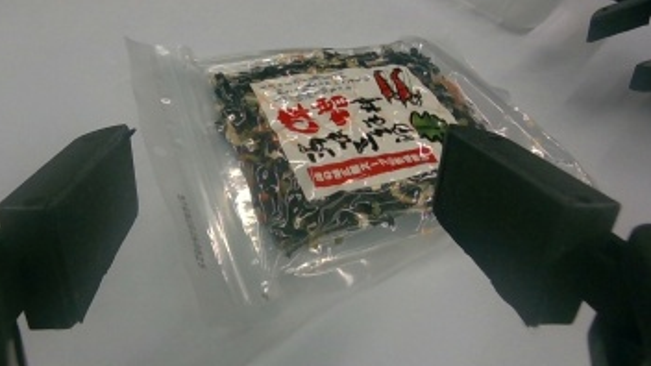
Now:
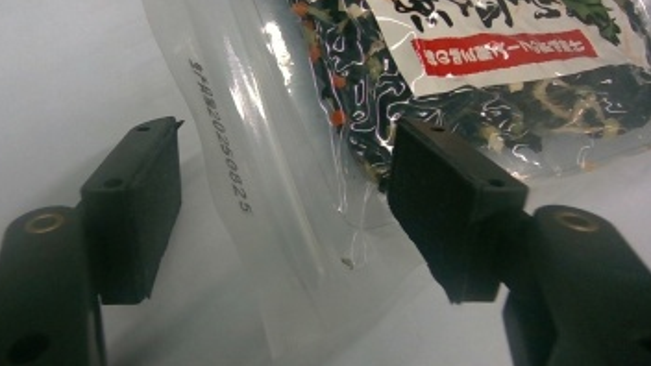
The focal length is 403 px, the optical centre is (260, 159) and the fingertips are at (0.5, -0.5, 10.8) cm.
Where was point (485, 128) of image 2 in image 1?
[356, 215]
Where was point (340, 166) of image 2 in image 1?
[263, 244]
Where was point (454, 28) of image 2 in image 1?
[335, 157]
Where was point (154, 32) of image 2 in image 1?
[157, 181]
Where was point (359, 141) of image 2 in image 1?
[274, 230]
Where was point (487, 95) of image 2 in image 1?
[355, 195]
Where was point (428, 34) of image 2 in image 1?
[318, 162]
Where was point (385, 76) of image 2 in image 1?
[291, 191]
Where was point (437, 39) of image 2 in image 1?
[325, 165]
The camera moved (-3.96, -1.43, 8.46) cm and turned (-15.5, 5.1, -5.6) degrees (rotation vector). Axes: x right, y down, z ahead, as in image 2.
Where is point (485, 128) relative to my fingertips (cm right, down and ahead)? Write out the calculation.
In image 1: (356, 215)
Lens distortion: small
With the camera's turn undone = (356, 215) rotated by (15.5, -5.1, 5.6) degrees = (318, 113)
Disparity in x = 318 − 485 = -167 px
Pixels from centre = 318 − 260 = 58 px
Depth = (focal length × move right − pixels from centre × move ahead) ÷ disparity = (403 × (-3.96) − 58 × 8.46) ÷ (-167) = (-1595.88 − 490.68) ÷ (-167) = -2086.56 ÷ (-167) = 12.5 cm
Right of the camera = (x − centre x) × depth ÷ focal length = (485 − 260) × 12.5 ÷ 403 = 7.0 cm
Down from the camera = (y − centre y) × depth ÷ focal length = (128 − 159) × 12.5 ÷ 403 = -1.0 cm
Offset = (right, down, depth) − fingertips = (7.0, -1.0, 12.5) − (0.5, -0.5, 10.8) = (6.5, -0.5, 1.7) cm
If I closed now, would that point be between the fingertips? no
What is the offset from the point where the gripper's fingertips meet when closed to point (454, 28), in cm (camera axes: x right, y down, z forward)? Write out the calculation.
In image 1: (335, 157)
Lens distortion: small
With the camera's turn undone = (335, 157) rotated by (15.5, -5.1, 5.6) degrees = (306, 52)
Disparity in x = 306 − 454 = -148 px
Pixels from centre = 306 − 260 = 46 px
Depth = (focal length × move right − pixels from centre × move ahead) ÷ disparity = (403 × (-3.96) − 46 × 8.46) ÷ (-148) = (-1595.88 − 389.16) ÷ (-148) = -1985.04 ÷ (-148) = 13.4 cm
Right of the camera = (x − centre x) × depth ÷ focal length = (454 − 260) × 13.4 ÷ 403 = 6.5 cm
Down from the camera = (y − centre y) × depth ÷ focal length = (28 − 159) × 13.4 ÷ 403 = -4.4 cm
Offset = (right, down, depth) − fingertips = (6.5, -4.4, 13.4) − (0.5, -0.5, 10.8) = (6.0, -3.9, 2.6) cm
If I closed now, would that point be between the fingertips? no
